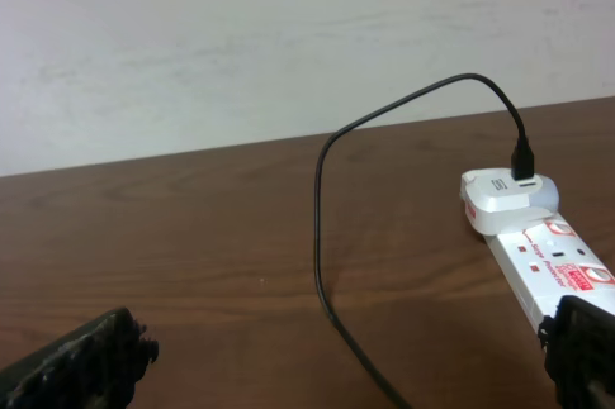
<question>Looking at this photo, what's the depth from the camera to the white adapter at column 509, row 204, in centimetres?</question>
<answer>Approx. 31.9 cm.</answer>
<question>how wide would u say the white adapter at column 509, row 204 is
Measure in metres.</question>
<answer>Approx. 0.068 m.</answer>
